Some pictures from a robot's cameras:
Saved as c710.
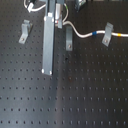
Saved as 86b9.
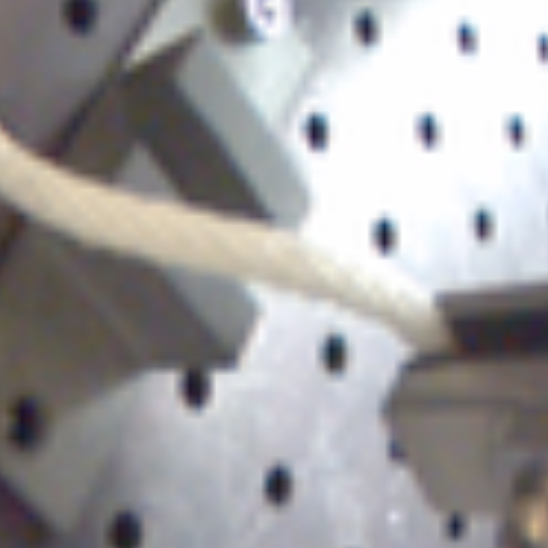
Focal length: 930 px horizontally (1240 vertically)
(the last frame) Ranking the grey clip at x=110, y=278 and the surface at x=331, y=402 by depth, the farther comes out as the surface at x=331, y=402.
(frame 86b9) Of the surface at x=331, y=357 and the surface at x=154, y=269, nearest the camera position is the surface at x=154, y=269.
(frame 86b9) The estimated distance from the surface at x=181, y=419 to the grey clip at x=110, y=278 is 30 mm.
